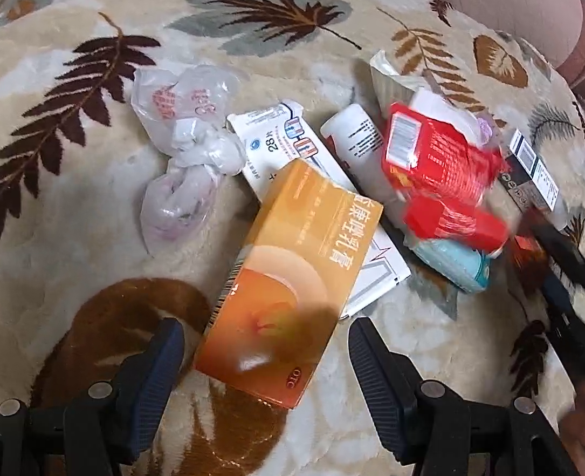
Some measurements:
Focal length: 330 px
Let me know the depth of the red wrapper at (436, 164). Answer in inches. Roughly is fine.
7
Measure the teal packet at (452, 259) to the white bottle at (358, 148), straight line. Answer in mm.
83
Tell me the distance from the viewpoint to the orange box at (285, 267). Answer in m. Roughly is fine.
0.13
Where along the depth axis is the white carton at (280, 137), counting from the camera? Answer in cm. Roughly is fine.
17
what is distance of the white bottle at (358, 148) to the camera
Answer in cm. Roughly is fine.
18
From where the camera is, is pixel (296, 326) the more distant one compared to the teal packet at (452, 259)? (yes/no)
No.
